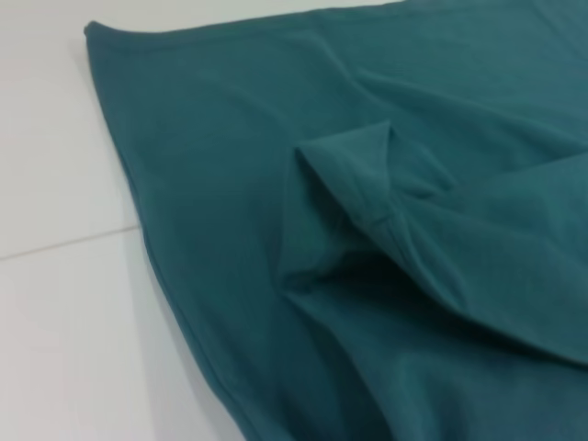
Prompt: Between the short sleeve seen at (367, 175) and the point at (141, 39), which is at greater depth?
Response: The point at (141, 39).

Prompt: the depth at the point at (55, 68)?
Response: Roughly 40.6 centimeters.

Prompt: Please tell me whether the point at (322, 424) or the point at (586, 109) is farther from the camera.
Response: The point at (586, 109).

